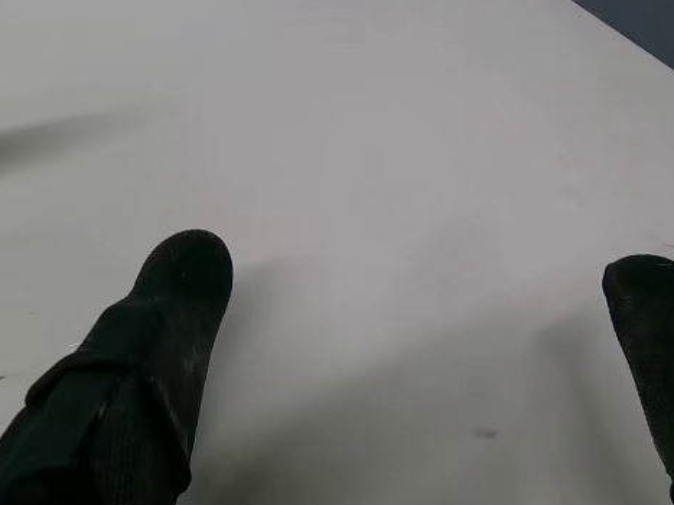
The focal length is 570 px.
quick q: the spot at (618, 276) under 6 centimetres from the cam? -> No
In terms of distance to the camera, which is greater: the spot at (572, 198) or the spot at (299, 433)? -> That's the spot at (572, 198).
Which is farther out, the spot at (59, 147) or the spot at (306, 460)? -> That would be the spot at (59, 147).
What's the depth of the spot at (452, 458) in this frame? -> The spot at (452, 458) sits about 10.9 centimetres away.
